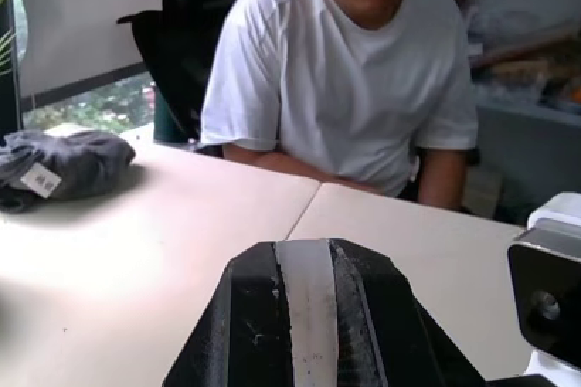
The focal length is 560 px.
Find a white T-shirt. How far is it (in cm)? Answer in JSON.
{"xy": [308, 85], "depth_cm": 91.5}
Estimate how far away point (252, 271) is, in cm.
8.4
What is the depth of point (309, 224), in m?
0.595
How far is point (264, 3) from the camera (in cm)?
87.8
